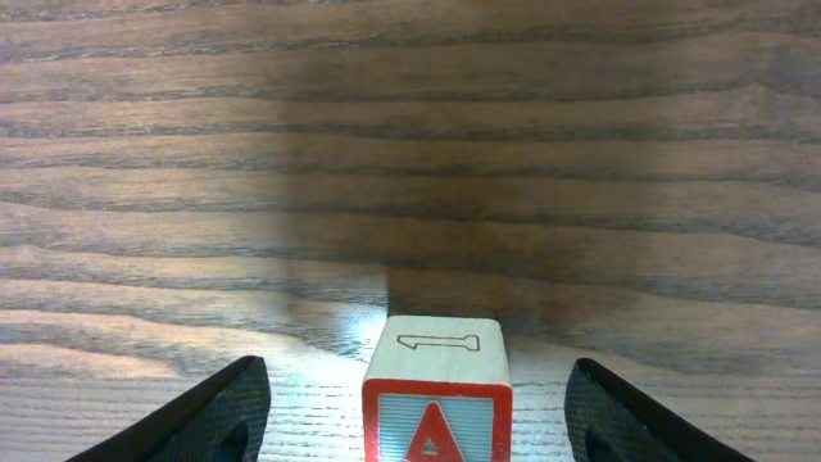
**How far laterally do the gripper fingers have to travel to be aligned with the wooden cube at pixel (438, 392)?**
right 0.5 centimetres

**In this picture, how far from the camera is the wooden cube at pixel (438, 392)?**
approx. 7.9 centimetres

